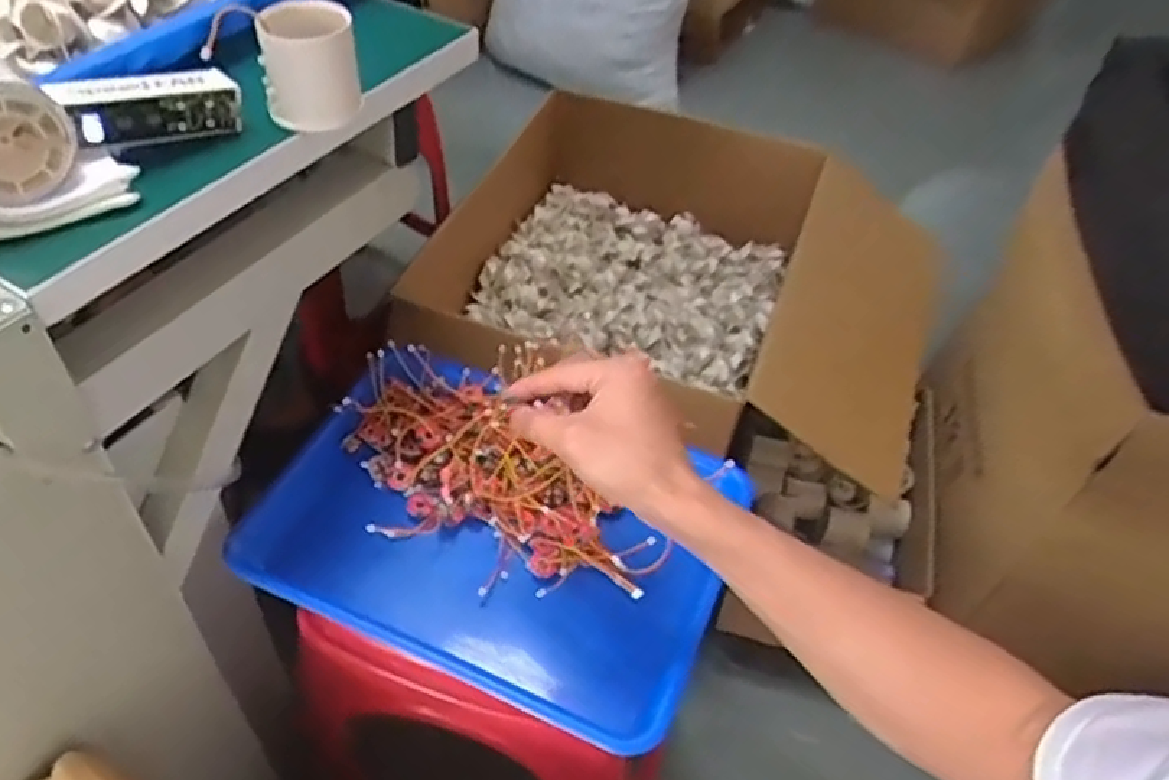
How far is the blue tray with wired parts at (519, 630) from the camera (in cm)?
64.0
